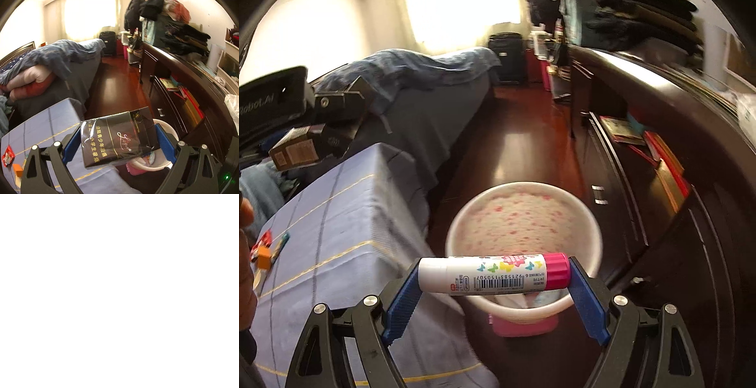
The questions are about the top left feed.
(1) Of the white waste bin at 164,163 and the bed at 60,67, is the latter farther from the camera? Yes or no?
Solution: yes
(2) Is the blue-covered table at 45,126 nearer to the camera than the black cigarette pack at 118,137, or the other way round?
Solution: Should be the black cigarette pack.
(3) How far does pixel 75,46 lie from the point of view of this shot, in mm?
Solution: About 542 mm from the camera.
